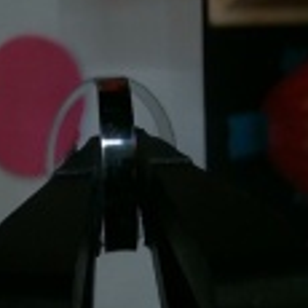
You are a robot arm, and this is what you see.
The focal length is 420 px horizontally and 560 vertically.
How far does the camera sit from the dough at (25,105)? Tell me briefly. It's roughly 29.9 centimetres from the lens.
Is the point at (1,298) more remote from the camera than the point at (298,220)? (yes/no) No.
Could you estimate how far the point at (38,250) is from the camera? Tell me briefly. Roughly 7.8 centimetres.
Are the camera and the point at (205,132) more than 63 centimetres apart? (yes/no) No.
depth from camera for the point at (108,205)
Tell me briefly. 11.3 centimetres or so.
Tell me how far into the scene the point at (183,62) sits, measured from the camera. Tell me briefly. 32.3 centimetres.
